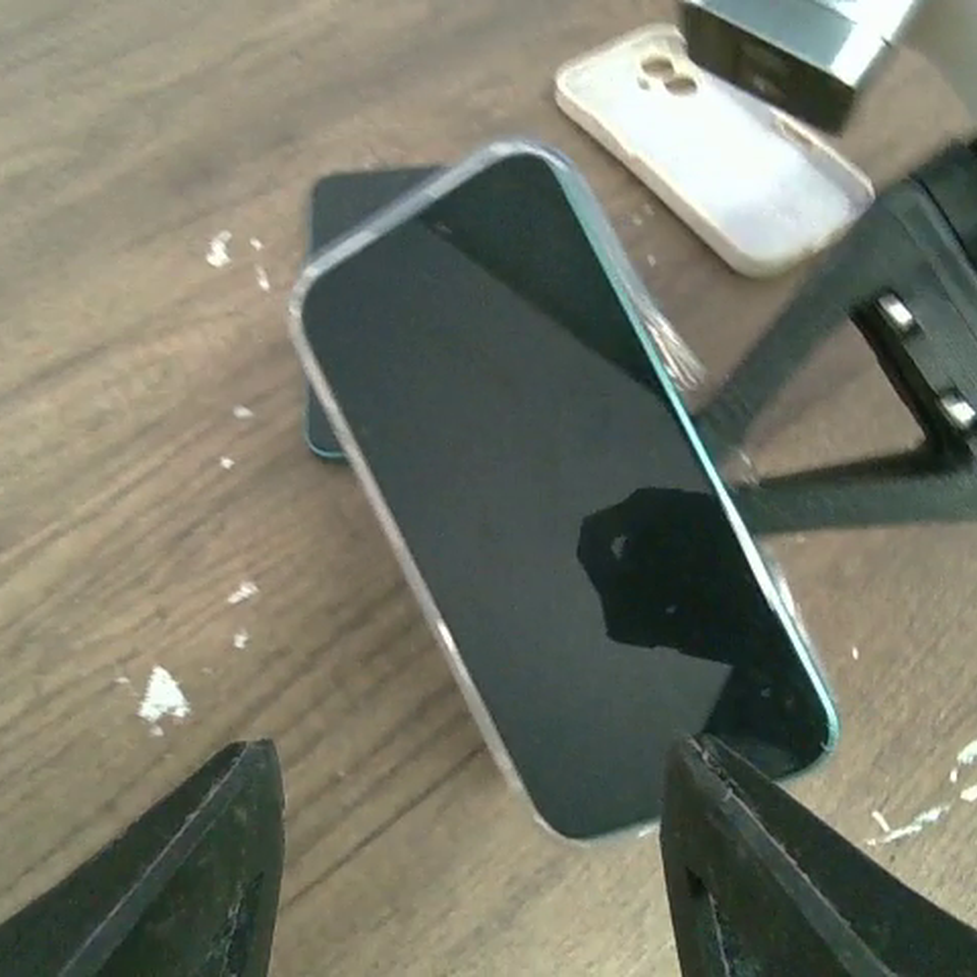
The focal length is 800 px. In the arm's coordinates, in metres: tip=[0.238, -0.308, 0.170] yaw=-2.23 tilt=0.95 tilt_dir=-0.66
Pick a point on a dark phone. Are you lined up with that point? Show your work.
Dark phone: pixel (538, 477)
Where the gripper would land if lowered vertically: (480, 878)
Error right in the image ≈ 0.015 m
Error up in the image ≈ 0.076 m
Image right, in the arm's axes = (cos(yaw), sin(yaw)) = (cos(-2.23), sin(-2.23)) = (-0.612, -0.790)
Image up, in the arm's axes = (-sin(yaw), cos(yaw)) = (0.790, -0.612)
Move = error right × image right + error up × image up = 0.015 × (-0.612, -0.790) + 0.076 × (0.790, -0.612) = (0.051, -0.058) m
New position = tip + move = (0.238, -0.308) + (0.051, -0.058) = (0.289, -0.366) m
Length of the move = √(0.051² + (-0.058)²) = 0.077 m
Lined up (within 0.02 m)? 0.077 ≥ 0.02, so no
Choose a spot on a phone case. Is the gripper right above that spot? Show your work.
Phone case: pixel (756, 182)
Where the gripper would land if lowered vertically: (480, 878)
Error right in the image ≈ 0.131 m
Error up in the image ≈ 0.283 m
Image right, in the arm's axes = (cos(yaw), sin(yaw)) = (cos(-2.23), sin(-2.23)) = (-0.612, -0.790)
Image up, in the arm's axes = (-sin(yaw), cos(yaw)) = (0.790, -0.612)
Move = error right × image right + error up × image up = 0.131 × (-0.612, -0.790) + 0.283 × (0.790, -0.612) = (0.143, -0.277) m
New position = tip + move = (0.238, -0.308) + (0.143, -0.277) = (0.381, -0.585) m
Length of the move = √(0.143² + (-0.277)²) = 0.312 m
Lined up (within 0.02 m)? 0.312 ≥ 0.02, so no
